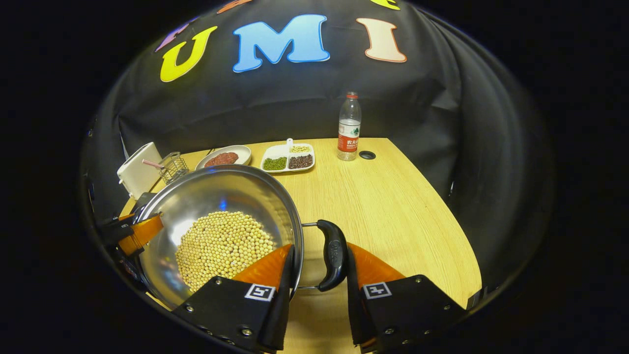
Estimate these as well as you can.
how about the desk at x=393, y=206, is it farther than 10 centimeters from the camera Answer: yes
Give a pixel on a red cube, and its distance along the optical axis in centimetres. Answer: I can't tell, because I don't see any red cube.
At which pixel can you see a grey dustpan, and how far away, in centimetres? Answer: I don't see any grey dustpan in this image.
